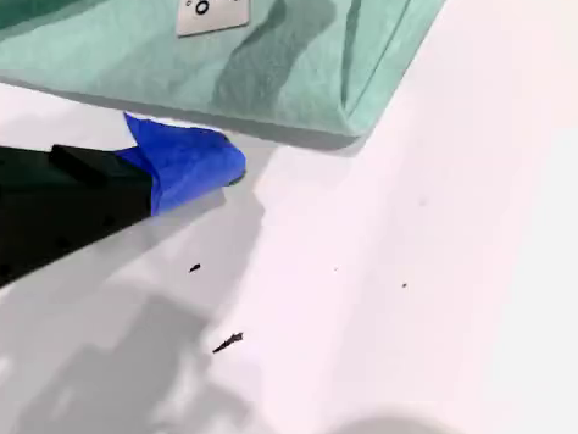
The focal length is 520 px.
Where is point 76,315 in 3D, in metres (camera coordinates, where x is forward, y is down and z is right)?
(0.130, 0.026, -0.051)

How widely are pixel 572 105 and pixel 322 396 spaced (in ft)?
0.282

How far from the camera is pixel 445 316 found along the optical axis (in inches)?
4.35

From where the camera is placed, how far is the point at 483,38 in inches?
4.73

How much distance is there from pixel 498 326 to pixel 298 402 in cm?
4.4

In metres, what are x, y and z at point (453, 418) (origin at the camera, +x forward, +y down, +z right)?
(0.107, 0.042, 0.031)

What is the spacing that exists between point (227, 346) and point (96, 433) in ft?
0.117

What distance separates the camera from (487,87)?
118 mm

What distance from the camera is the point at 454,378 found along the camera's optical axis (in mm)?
108

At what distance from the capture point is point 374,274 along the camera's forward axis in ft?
0.379

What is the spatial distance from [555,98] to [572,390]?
6.5 centimetres

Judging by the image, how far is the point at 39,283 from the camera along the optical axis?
5.25 inches

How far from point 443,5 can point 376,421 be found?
4.08 inches

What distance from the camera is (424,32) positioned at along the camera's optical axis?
123mm

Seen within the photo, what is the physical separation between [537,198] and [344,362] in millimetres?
55

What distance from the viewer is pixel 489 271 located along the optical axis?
11.0 centimetres

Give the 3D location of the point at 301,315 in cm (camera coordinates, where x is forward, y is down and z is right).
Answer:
(11.7, 2.3, 0.3)

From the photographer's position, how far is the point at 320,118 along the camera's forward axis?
0.382 ft
